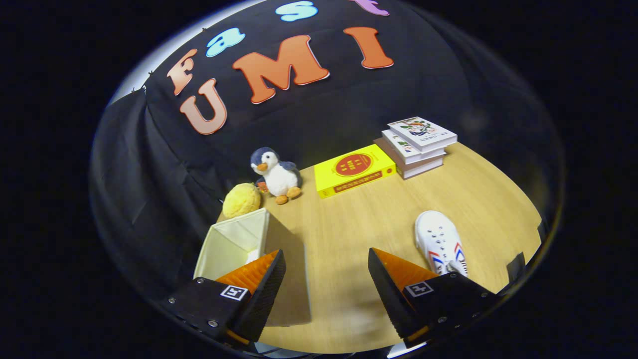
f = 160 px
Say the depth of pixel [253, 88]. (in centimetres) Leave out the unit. 57.1
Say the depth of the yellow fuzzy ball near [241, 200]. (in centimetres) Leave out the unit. 54.8
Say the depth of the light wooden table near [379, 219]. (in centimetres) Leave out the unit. 39.5
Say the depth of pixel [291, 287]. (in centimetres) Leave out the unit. 24.5
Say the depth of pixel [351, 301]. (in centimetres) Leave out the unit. 24.2
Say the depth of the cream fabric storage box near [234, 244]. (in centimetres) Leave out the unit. 39.8
